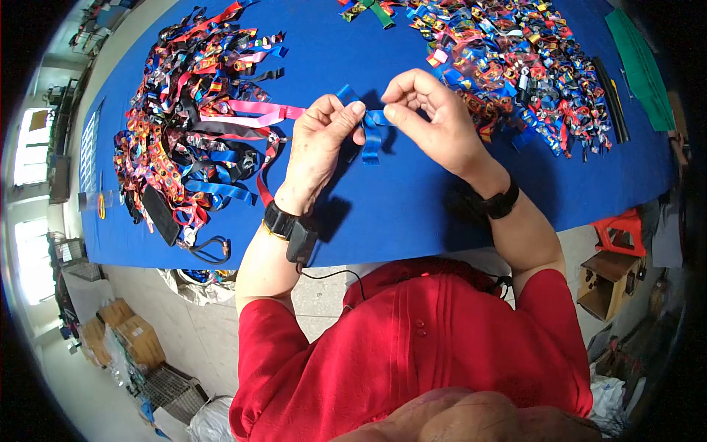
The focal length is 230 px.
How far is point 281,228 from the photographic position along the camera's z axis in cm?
29.1

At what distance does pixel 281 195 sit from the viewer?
274 millimetres

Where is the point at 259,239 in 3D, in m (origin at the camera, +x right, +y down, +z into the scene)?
(-0.131, 0.034, 0.304)

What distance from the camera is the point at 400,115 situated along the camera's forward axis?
213 mm

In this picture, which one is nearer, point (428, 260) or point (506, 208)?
point (506, 208)

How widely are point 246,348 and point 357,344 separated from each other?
155mm

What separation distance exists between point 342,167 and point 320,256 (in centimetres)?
14.6

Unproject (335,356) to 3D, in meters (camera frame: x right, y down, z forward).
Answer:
(-0.018, 0.158, 0.219)

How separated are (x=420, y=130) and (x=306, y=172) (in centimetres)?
13.4

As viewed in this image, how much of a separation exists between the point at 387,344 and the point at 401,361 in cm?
2.7

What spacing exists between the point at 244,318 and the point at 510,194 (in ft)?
1.349

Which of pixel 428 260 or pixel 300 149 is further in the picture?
pixel 428 260

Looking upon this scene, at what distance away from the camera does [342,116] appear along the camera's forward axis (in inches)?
9.69

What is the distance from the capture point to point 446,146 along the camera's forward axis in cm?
19.8

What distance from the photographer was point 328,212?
0.350 metres

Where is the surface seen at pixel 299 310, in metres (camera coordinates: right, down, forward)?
(-0.306, 0.563, 1.236)

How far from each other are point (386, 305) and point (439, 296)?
0.071m

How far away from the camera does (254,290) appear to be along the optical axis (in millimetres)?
315

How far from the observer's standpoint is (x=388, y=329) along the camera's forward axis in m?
0.233

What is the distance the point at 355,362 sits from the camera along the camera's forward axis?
203 mm
